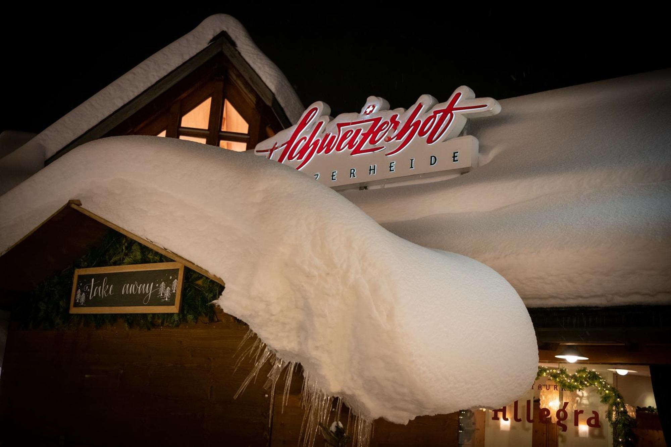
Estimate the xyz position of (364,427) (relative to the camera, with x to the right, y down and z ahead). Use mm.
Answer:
(192, 1333, 3451)

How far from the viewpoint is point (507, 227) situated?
393 cm

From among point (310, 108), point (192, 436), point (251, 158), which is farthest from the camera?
point (310, 108)

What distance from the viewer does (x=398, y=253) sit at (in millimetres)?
2559

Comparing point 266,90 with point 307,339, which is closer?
point 307,339

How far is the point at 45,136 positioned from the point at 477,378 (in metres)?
8.72

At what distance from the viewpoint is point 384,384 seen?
2.40m

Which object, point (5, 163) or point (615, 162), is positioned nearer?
point (615, 162)

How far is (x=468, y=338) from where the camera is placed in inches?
101

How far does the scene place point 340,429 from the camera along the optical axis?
10.4ft

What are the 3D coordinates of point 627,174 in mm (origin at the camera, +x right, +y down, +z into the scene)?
(2143, -357, 3879)

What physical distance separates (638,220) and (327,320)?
7.35 ft

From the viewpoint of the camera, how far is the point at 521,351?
2.83 m

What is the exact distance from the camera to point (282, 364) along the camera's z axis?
3074 millimetres

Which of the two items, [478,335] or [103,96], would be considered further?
[103,96]

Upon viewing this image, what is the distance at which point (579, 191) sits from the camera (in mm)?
3992

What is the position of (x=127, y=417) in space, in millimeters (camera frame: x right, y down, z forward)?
(-1604, 1501, 4074)

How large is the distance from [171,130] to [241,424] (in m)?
6.50

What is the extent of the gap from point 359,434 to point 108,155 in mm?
2455

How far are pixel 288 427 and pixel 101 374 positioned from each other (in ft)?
6.05

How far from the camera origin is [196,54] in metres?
8.77

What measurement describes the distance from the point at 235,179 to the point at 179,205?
0.44 meters

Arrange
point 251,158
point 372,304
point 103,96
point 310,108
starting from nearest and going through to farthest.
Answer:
point 372,304
point 251,158
point 310,108
point 103,96
